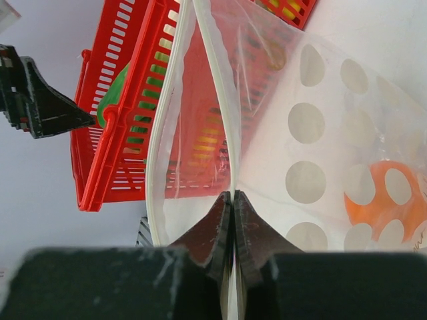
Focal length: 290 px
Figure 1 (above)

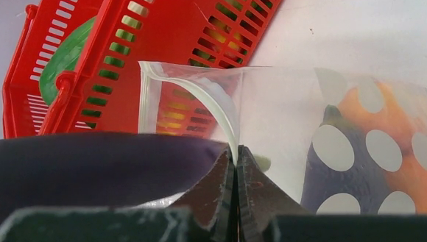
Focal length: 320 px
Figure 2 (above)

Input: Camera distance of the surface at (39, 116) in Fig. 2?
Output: 51.6cm
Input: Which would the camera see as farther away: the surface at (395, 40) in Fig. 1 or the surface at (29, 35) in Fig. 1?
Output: the surface at (29, 35) in Fig. 1
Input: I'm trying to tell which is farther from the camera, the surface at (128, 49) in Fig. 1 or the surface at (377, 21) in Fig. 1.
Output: the surface at (128, 49) in Fig. 1
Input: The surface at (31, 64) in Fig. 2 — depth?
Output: 57.3cm
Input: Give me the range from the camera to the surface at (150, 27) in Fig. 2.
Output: 35.0cm
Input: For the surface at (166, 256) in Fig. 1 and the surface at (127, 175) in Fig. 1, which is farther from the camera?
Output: the surface at (127, 175) in Fig. 1
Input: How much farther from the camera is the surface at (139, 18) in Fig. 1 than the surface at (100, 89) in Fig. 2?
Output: 22.2cm
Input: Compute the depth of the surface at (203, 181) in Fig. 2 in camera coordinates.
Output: 10.1cm
